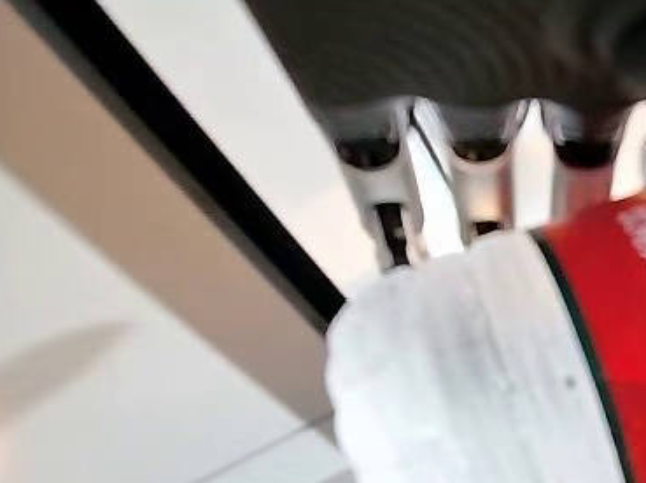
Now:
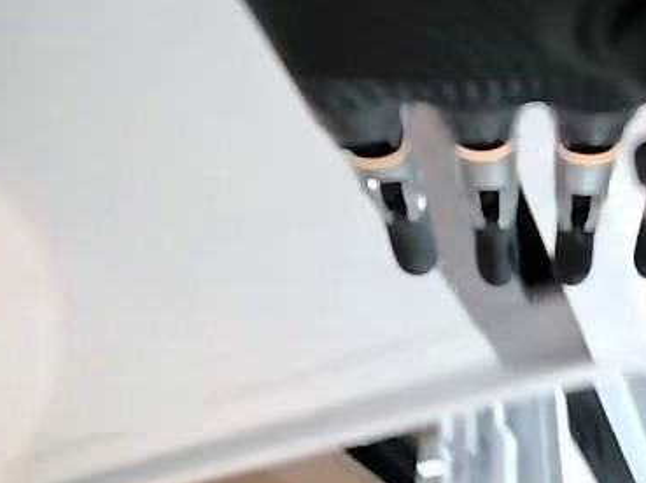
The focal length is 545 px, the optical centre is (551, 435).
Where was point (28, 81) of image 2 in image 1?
out of view
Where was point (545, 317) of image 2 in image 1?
hidden
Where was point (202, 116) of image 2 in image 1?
out of view
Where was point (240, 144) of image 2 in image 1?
out of view
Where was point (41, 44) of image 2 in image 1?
out of view
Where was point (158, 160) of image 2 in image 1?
out of view
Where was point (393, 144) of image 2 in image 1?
on the gripper
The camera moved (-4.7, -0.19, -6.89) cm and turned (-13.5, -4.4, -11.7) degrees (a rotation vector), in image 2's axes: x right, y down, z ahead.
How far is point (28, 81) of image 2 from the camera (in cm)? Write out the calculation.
Same point in image 1: out of view, so can't triangulate
Depth by eye ≈ 24.8 cm
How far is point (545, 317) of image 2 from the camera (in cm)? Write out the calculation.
Same point in image 1: hidden, so can't triangulate
Depth by eye ≈ 36.8 cm
